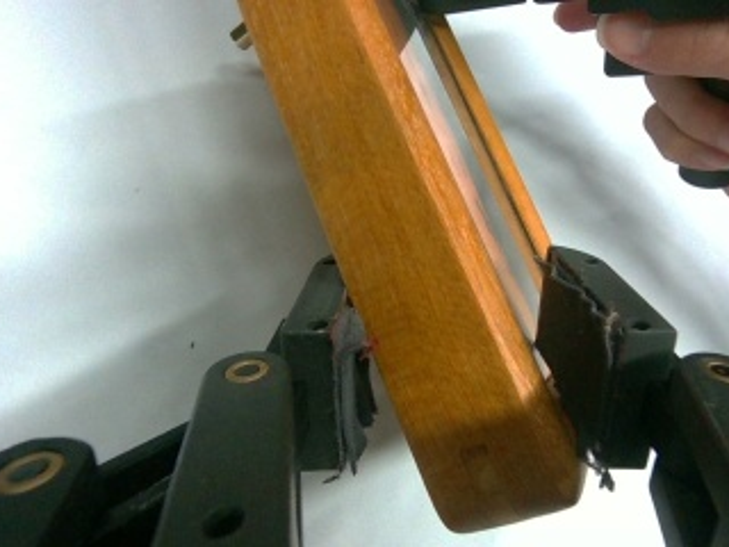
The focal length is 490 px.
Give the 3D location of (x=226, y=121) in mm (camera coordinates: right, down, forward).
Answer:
(-44, -49, 164)

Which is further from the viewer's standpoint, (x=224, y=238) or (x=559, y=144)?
(x=559, y=144)

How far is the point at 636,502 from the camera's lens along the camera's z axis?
0.538ft

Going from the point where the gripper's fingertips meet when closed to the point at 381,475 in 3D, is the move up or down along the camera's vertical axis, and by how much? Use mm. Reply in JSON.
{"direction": "down", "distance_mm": 48}

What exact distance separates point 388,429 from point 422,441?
5.6cm

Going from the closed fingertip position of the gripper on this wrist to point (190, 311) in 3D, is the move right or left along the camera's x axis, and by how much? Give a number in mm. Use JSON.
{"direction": "left", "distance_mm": 66}

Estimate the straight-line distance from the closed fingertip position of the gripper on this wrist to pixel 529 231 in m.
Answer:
0.043

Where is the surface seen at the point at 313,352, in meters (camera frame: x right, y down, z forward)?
(-0.008, 0.012, 0.077)

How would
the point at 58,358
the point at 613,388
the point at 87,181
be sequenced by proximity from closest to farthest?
the point at 613,388 < the point at 58,358 < the point at 87,181

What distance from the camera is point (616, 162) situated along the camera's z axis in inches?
10.24

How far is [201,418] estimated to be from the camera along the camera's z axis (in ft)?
0.207

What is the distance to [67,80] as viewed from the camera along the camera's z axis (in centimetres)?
14.8

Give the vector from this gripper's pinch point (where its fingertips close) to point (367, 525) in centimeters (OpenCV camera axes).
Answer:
(-2.0, 5.8, 1.5)

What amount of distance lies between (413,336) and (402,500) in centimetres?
6.8

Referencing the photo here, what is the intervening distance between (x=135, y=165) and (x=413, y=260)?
3.89 inches

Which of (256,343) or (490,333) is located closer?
(490,333)

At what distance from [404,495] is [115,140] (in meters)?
0.128

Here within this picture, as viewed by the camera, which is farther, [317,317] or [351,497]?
[351,497]

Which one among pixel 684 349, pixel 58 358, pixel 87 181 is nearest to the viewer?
pixel 58 358

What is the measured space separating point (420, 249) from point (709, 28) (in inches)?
4.93

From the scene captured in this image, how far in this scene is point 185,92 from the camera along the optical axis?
16.3 cm

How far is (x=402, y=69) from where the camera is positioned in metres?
0.094

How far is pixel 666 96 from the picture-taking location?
0.602 ft

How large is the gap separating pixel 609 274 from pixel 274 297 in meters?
0.091

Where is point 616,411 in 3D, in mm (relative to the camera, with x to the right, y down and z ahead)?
(40, 22, 74)

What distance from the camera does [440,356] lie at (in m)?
0.084

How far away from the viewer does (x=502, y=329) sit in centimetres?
8.2
